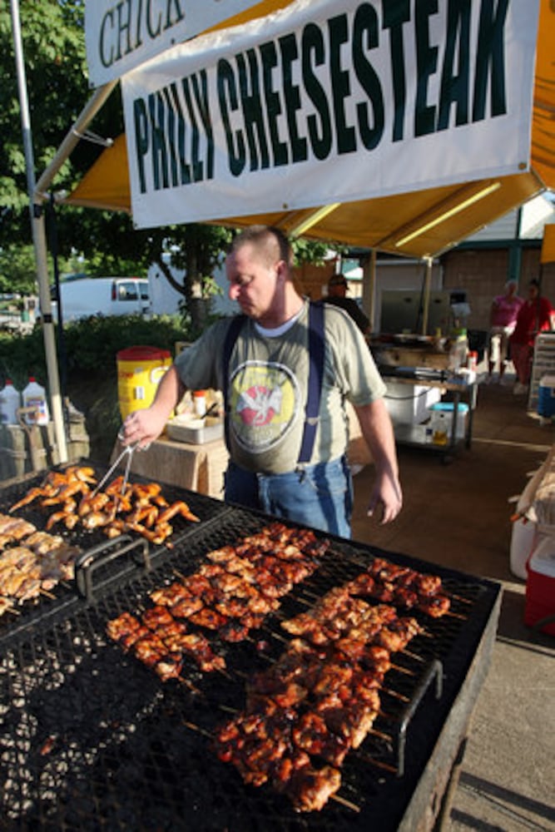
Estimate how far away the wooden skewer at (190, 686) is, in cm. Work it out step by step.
Edges: (178, 677), (202, 695)
Physical size: about 8.9 cm
Apparent size = sqrt((202 - 178)^2 + (695 - 677)^2) = 30 px
Focal length: about 500 px
Depth = focal length * physical size / apparent size = 500 * 8.9 / 30 = 148.3 cm
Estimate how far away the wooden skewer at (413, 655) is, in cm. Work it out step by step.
Edges: (402, 651), (426, 661)
Physical size: about 8.0 cm
Apparent size = sqrt((426 - 402)^2 + (661 - 651)^2) = 26 px
Depth = focal length * physical size / apparent size = 500 * 8.0 / 26 = 153.8 cm
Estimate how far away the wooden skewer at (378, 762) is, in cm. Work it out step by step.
Edges: (356, 754), (396, 769)
Physical size: about 10.6 cm
Apparent size = sqrt((396 - 356)^2 + (769 - 754)^2) = 43 px
Depth = focal length * physical size / apparent size = 500 * 10.6 / 43 = 123.3 cm
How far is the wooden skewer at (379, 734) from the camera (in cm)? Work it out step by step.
Edges: (369, 731), (392, 740)
Physical size: about 6.5 cm
Apparent size = sqrt((392 - 369)^2 + (740 - 731)^2) = 25 px
Depth = focal length * physical size / apparent size = 500 * 6.5 / 25 = 130.0 cm
